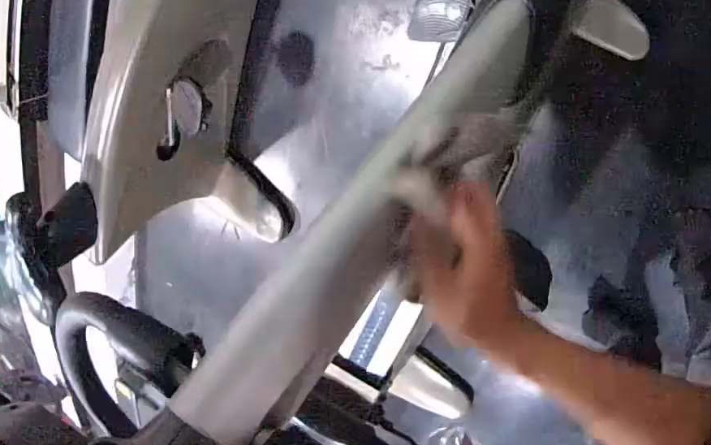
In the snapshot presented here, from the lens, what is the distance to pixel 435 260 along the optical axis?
37.7 cm

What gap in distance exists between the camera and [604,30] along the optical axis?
899mm

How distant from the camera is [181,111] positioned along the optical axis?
3.670ft

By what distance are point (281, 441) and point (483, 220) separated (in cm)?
22.4

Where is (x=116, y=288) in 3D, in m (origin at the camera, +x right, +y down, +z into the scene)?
(-1.194, 0.364, 2.297)

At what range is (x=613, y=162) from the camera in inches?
41.13

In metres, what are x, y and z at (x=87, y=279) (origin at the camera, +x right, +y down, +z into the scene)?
(-1.388, 0.341, 2.326)

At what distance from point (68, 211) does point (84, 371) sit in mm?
783

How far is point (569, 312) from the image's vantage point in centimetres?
123.0

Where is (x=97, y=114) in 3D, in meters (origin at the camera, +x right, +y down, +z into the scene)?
(-0.625, -0.227, 1.065)

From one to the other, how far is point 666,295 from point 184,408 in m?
1.169

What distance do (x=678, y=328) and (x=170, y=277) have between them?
6.286 feet

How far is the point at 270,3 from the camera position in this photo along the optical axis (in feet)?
4.135

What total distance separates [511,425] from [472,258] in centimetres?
162.6

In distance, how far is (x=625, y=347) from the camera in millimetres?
1152

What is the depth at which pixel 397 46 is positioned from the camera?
1.194 meters

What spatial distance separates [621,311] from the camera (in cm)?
114.0

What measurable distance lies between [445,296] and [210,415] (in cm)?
19.5
